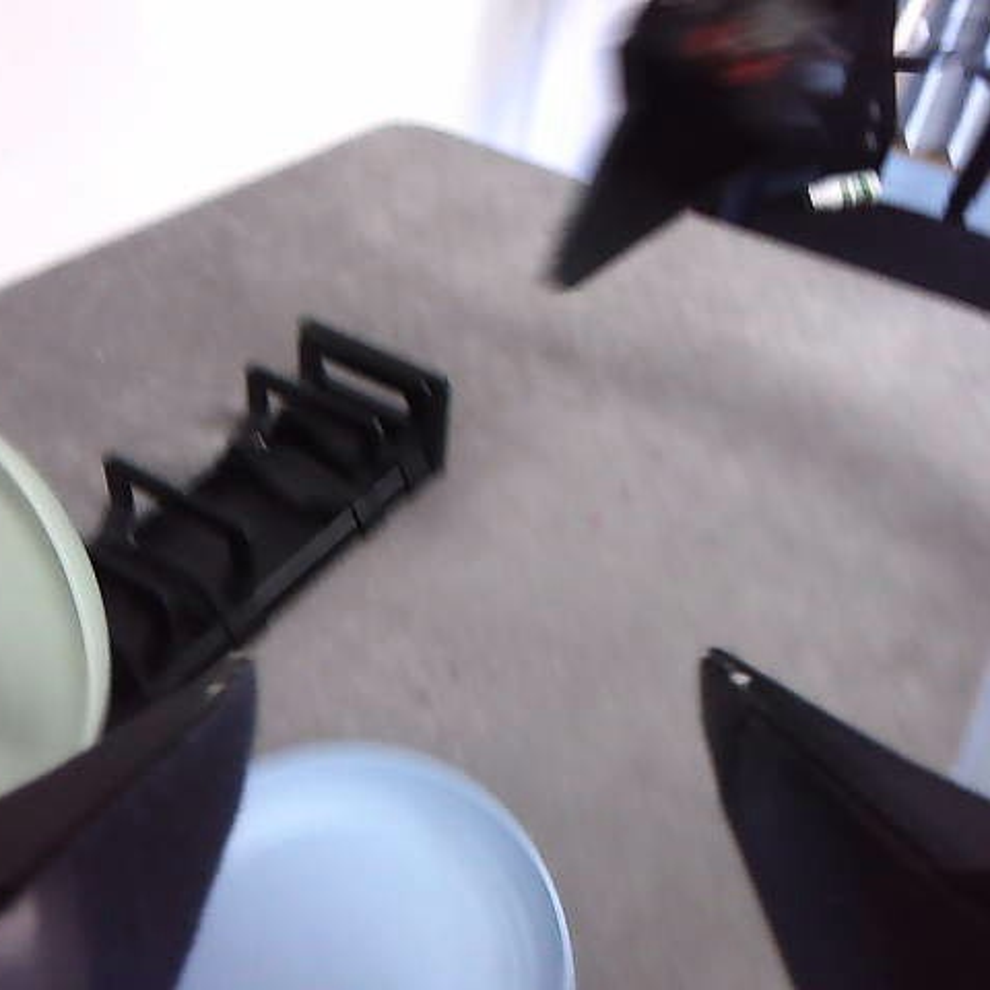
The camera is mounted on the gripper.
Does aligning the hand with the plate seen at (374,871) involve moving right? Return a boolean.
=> false
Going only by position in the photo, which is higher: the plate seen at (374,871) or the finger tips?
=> the finger tips
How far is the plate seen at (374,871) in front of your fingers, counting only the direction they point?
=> 22.9 centimetres
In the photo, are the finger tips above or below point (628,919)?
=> above
